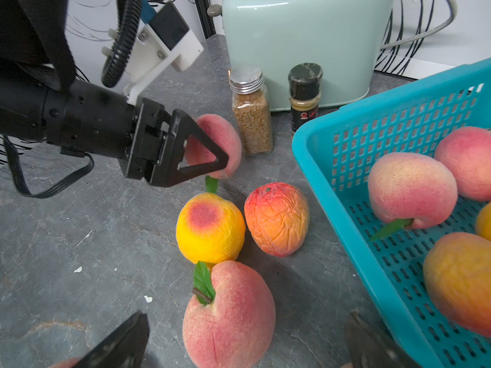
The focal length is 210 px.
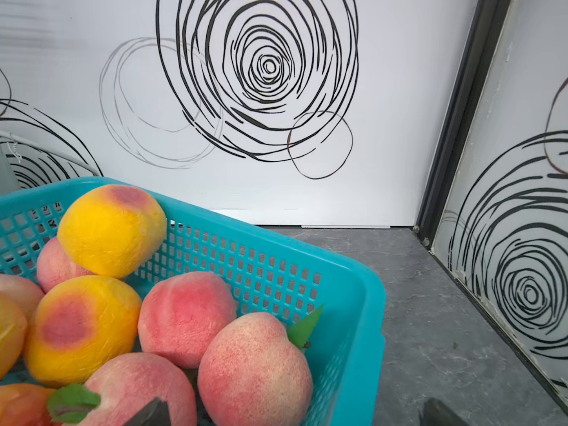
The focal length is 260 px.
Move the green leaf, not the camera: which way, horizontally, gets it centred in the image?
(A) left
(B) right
B
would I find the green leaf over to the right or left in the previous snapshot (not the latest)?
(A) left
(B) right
B
